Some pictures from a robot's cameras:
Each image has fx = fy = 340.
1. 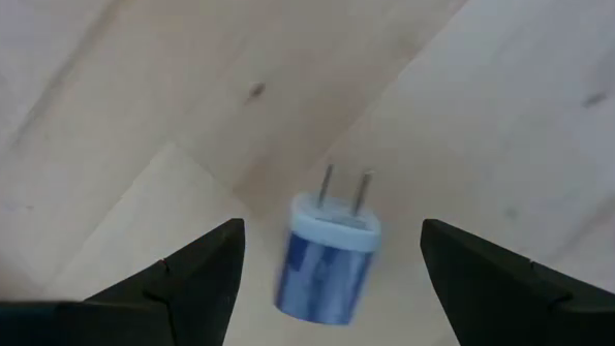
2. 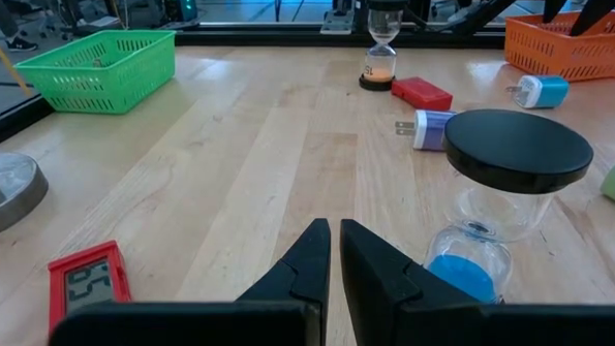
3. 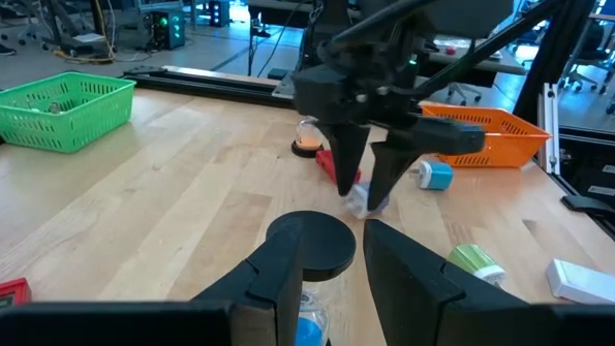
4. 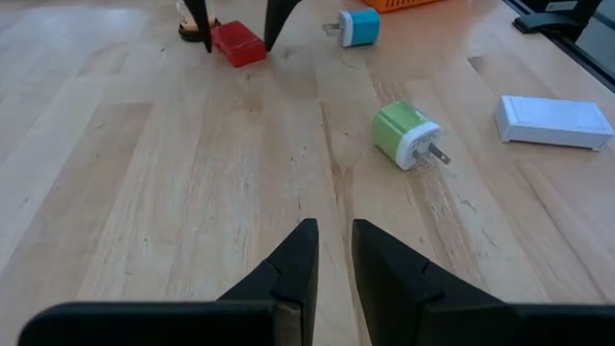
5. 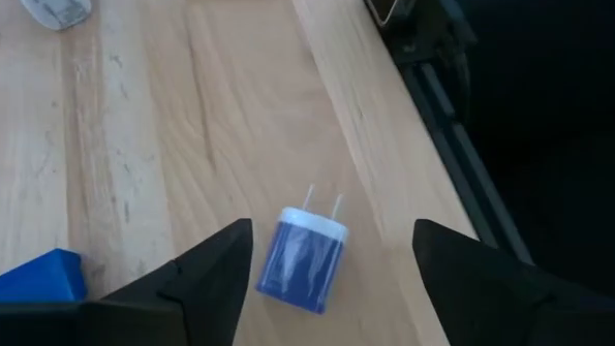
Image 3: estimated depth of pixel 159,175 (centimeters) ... 38.1
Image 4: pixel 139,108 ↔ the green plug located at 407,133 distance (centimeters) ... 21.4
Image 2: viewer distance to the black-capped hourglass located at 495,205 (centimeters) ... 12.4
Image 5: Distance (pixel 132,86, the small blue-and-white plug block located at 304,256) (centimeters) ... 13.6
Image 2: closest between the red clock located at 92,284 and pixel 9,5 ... red clock located at 92,284
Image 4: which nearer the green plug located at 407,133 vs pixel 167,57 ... green plug located at 407,133
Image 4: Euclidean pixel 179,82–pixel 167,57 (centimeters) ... 5.0
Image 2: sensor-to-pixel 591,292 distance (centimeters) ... 17.8
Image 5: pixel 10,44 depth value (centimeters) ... 18.8
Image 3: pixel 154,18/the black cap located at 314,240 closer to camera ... black cap located at 314,240
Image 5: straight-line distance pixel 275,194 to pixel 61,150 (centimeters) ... 11.1
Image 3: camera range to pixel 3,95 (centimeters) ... 39.7
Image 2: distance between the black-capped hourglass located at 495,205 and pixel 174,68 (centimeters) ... 44.1
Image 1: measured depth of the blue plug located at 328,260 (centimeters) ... 9.9
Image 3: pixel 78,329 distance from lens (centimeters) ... 3.6
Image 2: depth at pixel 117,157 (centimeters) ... 29.7
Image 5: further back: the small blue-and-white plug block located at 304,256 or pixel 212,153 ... pixel 212,153
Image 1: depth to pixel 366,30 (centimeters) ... 11.1
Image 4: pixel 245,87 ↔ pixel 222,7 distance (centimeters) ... 18.2
